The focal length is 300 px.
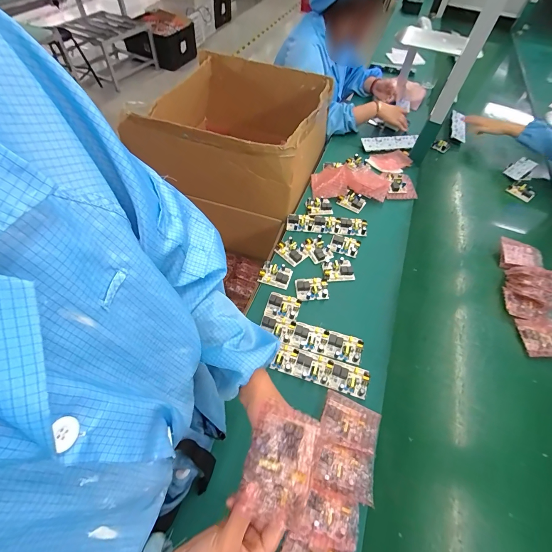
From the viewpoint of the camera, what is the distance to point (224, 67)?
47.81 inches

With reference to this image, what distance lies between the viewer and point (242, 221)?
3.320ft

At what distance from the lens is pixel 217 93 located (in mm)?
1300

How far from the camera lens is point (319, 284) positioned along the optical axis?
2.618ft

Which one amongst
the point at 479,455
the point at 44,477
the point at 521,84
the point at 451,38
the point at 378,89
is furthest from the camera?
the point at 521,84

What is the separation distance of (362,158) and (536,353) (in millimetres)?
841

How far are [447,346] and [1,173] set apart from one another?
847 mm

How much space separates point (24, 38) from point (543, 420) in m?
1.001

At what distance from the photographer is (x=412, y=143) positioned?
1253 millimetres

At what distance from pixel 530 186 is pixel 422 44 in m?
0.683

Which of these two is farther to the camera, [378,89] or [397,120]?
[378,89]

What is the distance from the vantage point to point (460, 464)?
59.9 cm

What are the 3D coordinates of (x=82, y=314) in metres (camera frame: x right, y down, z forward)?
(-0.143, 0.028, 0.222)

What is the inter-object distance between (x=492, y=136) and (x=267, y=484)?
5.005 ft

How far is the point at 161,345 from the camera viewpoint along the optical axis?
1.031ft

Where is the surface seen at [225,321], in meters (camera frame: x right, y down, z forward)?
(-0.070, 0.063, 0.412)

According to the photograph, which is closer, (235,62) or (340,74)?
(235,62)

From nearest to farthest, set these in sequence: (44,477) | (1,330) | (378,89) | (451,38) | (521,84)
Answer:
(1,330)
(44,477)
(451,38)
(378,89)
(521,84)

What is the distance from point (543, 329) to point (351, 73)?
4.642ft

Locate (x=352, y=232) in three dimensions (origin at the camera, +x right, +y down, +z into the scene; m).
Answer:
(0.236, -0.133, 0.930)

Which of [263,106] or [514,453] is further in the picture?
[263,106]

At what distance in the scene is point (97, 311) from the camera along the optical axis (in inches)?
9.17

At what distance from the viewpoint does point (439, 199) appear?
1.105 metres
